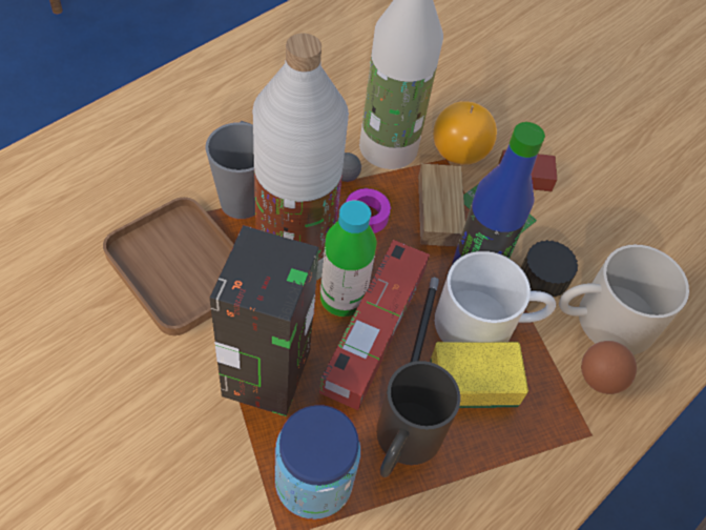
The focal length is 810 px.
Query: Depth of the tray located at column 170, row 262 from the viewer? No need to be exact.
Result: The z-distance from the camera to the tray located at column 170, row 262 is 0.91m.
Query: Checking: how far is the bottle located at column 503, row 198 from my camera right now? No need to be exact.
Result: Along the camera's viewing axis, the bottle located at column 503, row 198 is 0.80m out.
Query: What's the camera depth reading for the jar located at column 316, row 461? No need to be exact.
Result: Relative to the camera, the jar located at column 316, row 461 sits at a depth of 0.69m.
